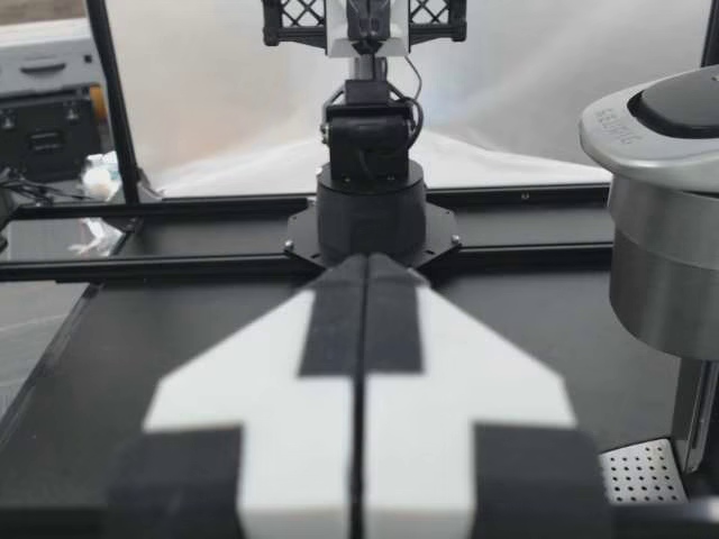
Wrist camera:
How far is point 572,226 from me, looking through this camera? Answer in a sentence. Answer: The z-distance from the camera to point 572,226 is 87 centimetres.
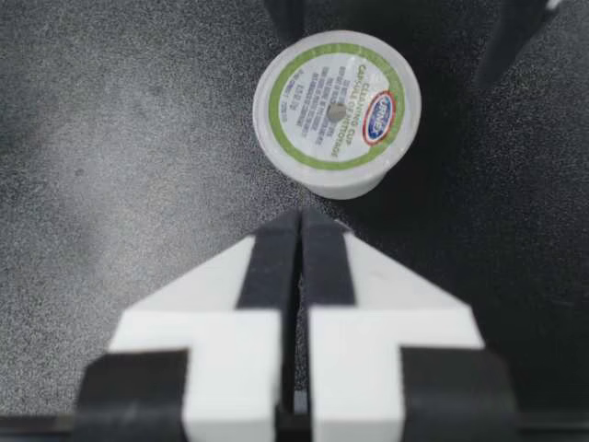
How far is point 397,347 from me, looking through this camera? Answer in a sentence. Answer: The z-distance from the camera to point 397,347 is 6 centimetres.
